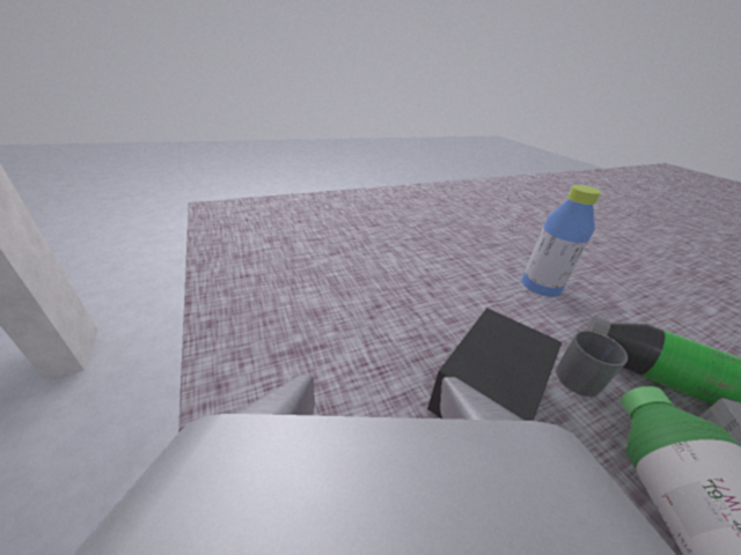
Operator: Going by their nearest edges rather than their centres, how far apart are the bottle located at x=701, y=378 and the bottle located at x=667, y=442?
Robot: Around 4.7 cm
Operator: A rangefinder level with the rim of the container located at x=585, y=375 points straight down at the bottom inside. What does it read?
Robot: Around 4.0 cm
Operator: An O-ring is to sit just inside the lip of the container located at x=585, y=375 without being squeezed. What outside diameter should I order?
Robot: Around 3.9 cm
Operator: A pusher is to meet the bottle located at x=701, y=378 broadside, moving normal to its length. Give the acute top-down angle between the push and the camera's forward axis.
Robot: Around 34°
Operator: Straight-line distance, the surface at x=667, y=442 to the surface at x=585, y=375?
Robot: Around 7.7 cm
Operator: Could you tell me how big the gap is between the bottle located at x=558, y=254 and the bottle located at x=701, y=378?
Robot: Around 7.3 cm
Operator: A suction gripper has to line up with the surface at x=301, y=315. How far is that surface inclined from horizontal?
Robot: Around 0°
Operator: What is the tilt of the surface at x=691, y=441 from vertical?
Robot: Around 61°
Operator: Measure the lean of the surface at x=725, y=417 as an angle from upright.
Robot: Around 0°
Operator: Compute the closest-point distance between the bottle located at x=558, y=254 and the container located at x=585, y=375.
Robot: Around 11.6 cm
